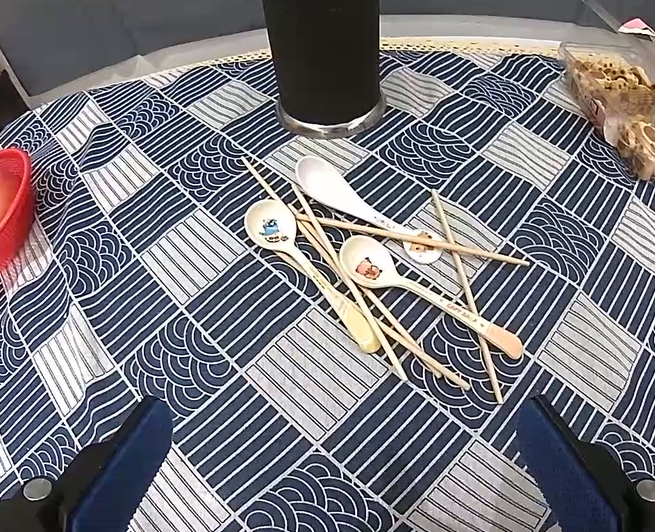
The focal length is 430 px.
<question>Of point (x=354, y=80) and point (x=250, y=435), which sits deeper in the scene?</question>
<answer>Point (x=354, y=80).</answer>
<question>Estimate depth: point (x=310, y=369). Measure in cm.</question>
<answer>28.4 centimeters.</answer>
<question>For this image, determine the depth of point (x=558, y=130). Measure in cm.</question>
<answer>39.5 centimeters.</answer>
<question>How far from the camera would you say point (x=459, y=442) is? Measure in cm.</question>
<answer>24.5 centimeters.</answer>
<question>Is point (x=446, y=338) in excess of 14 centimeters from the lens?</question>
<answer>Yes.</answer>
<question>Compute the depth of point (x=496, y=396) in camera coordinates. Measure in cm.</question>
<answer>25.9 centimeters.</answer>
